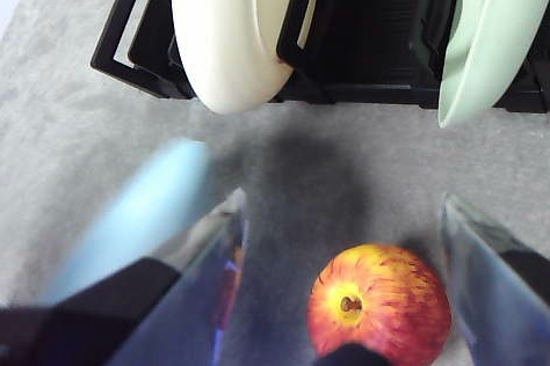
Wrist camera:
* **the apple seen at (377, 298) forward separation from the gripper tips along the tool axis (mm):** 94
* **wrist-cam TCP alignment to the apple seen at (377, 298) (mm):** right 17 / down 110
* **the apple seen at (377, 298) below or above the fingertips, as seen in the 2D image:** below
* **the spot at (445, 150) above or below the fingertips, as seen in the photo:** above
